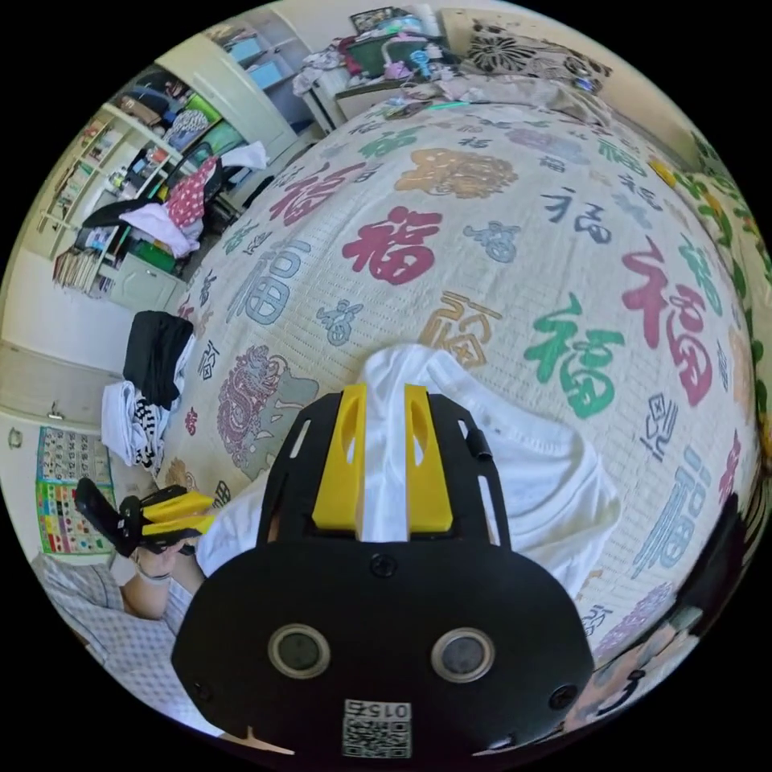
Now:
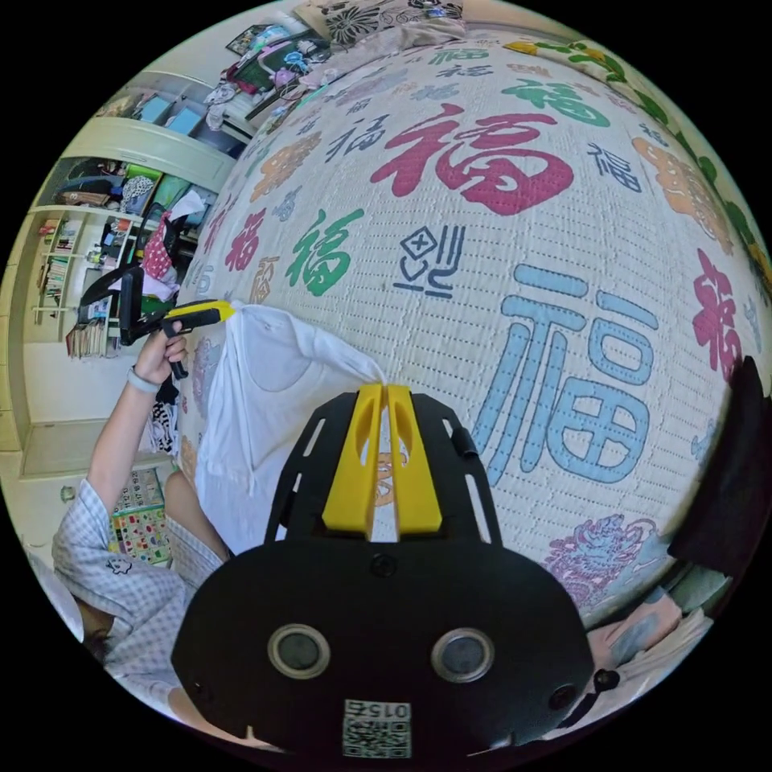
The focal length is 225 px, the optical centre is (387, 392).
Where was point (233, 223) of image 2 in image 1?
[363, 204]
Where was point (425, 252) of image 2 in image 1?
[659, 418]
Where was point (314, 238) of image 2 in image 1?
[571, 331]
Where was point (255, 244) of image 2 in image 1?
[424, 259]
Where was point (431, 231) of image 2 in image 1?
[664, 399]
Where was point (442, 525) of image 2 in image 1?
on the gripper
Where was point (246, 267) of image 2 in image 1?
[402, 284]
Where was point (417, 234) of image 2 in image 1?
[658, 398]
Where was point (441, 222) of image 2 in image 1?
[669, 394]
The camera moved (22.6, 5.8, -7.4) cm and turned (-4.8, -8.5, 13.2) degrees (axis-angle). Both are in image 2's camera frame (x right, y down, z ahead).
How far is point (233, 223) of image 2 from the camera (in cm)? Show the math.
Match in image 1: (363, 204)
Lens distortion: too large to triangulate
Estimated depth ≈ 28.5 cm
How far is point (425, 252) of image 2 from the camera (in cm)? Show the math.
Match in image 1: (659, 418)
Lens distortion: too large to triangulate
Estimated depth ≈ 14.2 cm
